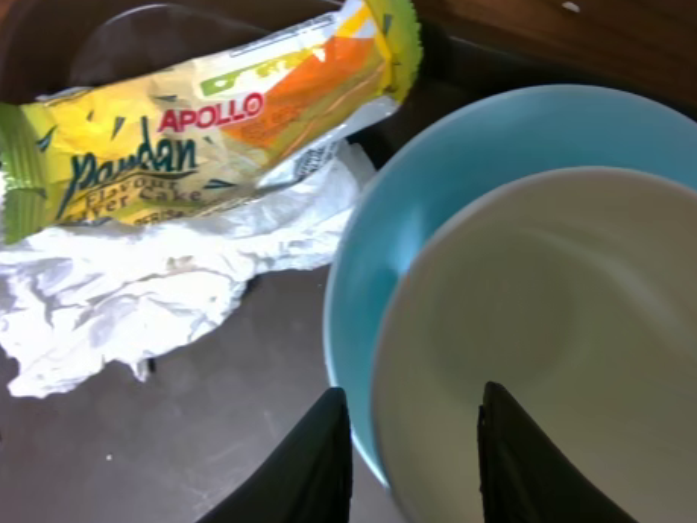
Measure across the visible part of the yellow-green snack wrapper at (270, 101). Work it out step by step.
Actual size ~ 13.0 cm
Edge pixels: (8, 189), (421, 52)
Apparent size = sqrt((421 - 8)**2 + (189 - 52)**2) = 435 px
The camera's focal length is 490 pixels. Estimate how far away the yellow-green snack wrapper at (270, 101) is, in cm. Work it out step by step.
Depth = focal length * actual size / apparent size = 490 * 13.0 / 435 = 14.6 cm
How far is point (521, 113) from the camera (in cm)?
12.2
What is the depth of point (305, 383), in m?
0.170
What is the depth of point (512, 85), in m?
0.171
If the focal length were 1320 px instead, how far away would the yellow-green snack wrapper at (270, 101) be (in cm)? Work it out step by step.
Depth = focal length * actual size / apparent size = 1320 * 13.0 / 435 = 39.4 cm
